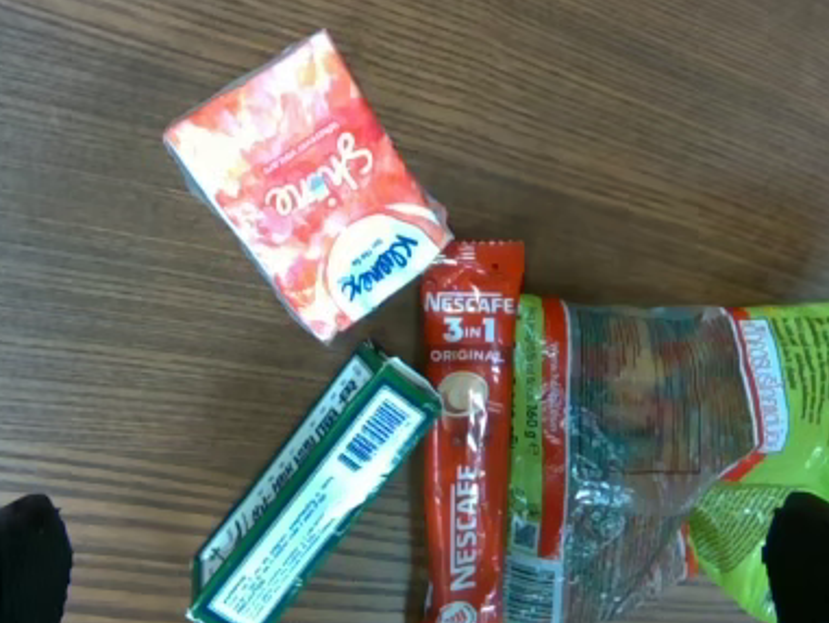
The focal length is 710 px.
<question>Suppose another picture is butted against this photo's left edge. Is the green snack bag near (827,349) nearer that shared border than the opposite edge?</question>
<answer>no</answer>
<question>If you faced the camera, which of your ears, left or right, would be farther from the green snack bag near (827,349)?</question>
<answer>right</answer>
